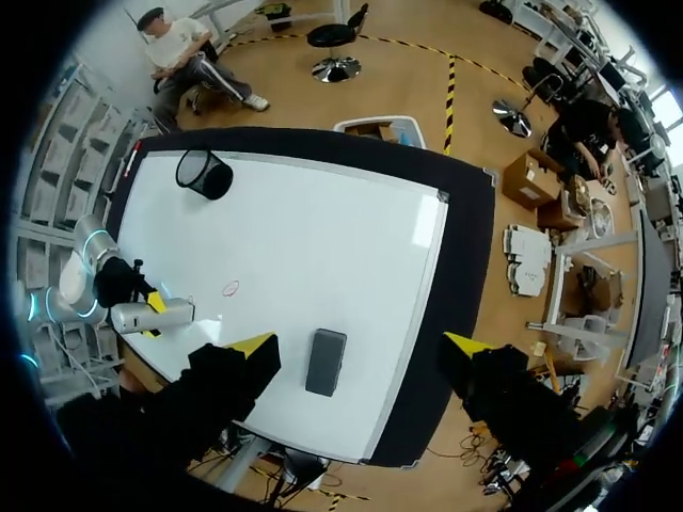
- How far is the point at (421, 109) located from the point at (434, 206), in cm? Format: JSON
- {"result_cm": 128.2}
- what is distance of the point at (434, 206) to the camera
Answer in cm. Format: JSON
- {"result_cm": 37.4}
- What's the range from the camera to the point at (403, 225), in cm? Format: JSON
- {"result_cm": 37.3}
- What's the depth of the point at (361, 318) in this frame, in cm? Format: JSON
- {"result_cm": 36.2}
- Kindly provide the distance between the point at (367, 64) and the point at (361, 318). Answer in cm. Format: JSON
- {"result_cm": 187.4}
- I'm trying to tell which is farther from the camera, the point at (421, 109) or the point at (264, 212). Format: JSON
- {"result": "point at (421, 109)"}
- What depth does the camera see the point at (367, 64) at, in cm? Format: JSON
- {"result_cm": 129.3}
